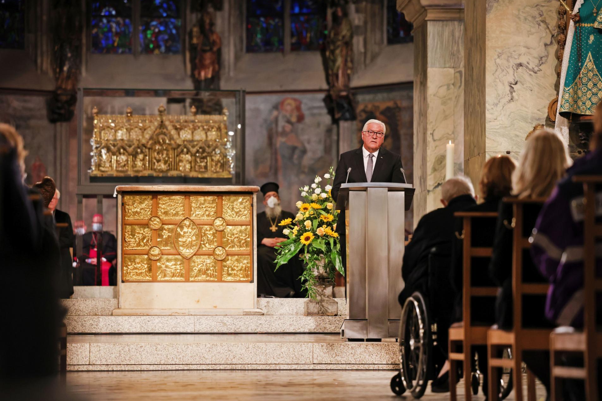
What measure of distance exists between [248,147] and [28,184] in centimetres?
441

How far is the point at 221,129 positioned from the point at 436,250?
15.8 meters

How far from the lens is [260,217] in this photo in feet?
78.0

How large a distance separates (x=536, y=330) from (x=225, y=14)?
2729 cm

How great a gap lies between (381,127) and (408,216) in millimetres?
16686

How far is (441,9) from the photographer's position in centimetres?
1906

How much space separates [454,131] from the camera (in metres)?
18.9

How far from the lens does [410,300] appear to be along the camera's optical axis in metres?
9.59

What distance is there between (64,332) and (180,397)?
2.44 ft

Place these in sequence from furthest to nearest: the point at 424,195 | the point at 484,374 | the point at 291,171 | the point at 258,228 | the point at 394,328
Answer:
the point at 291,171 → the point at 258,228 → the point at 424,195 → the point at 394,328 → the point at 484,374

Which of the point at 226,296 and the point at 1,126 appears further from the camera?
the point at 226,296

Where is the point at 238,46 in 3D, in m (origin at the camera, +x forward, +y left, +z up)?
(33.91, 1.27, 3.13)

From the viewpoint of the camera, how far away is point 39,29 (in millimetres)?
32787

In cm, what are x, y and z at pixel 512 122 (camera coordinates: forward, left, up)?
(1419, -179, 66)

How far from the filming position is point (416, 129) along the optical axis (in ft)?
66.1

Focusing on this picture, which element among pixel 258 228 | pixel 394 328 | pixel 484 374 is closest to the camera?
pixel 484 374

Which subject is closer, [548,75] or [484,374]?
[484,374]

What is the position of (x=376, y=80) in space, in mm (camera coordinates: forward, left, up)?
(31944, -1447, 2289)

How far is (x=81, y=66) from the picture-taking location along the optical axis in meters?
32.9

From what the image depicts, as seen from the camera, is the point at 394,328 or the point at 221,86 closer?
the point at 394,328

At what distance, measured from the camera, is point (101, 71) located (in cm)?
3316

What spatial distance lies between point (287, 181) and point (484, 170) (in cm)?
2434

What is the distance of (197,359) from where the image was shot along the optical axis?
41.1ft
